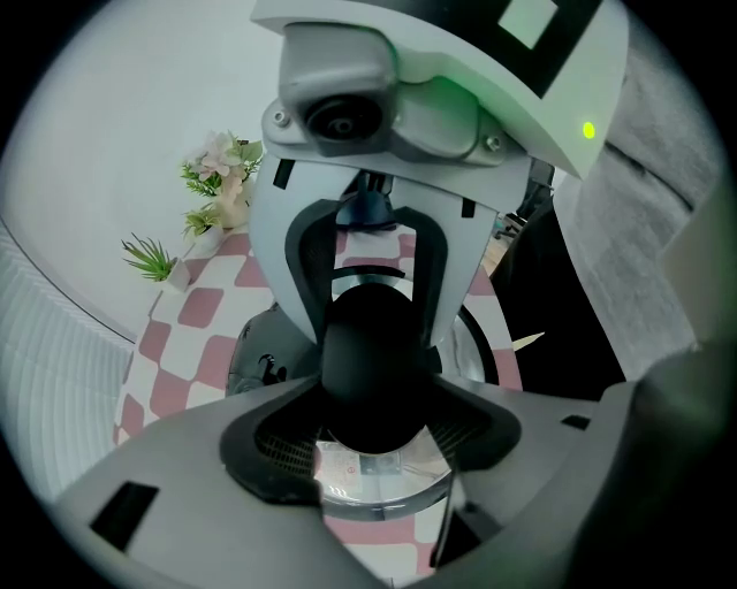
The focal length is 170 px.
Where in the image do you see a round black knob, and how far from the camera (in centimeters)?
[372, 366], 8.4 centimeters

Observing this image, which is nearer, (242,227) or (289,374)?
(289,374)

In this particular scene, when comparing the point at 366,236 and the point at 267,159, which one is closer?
the point at 267,159

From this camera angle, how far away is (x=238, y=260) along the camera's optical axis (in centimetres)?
25.3

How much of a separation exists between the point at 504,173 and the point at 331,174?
83mm

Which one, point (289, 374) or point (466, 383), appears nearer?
point (466, 383)

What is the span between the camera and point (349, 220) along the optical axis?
10.14 inches

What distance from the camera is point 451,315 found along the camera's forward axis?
0.355ft

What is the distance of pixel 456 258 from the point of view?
0.091m

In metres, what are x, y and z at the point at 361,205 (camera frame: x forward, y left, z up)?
(0.240, 0.012, 0.128)

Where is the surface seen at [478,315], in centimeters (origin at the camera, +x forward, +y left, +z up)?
(20.5, -14.3, -3.2)

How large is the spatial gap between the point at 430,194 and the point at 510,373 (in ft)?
0.709

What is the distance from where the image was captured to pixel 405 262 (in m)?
0.255

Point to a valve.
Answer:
(263, 359)

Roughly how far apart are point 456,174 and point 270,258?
108 millimetres

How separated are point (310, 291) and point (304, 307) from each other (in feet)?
0.039

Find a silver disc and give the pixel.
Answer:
(381,488)

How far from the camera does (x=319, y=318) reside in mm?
111

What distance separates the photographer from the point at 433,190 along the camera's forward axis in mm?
73

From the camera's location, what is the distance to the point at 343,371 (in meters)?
0.083
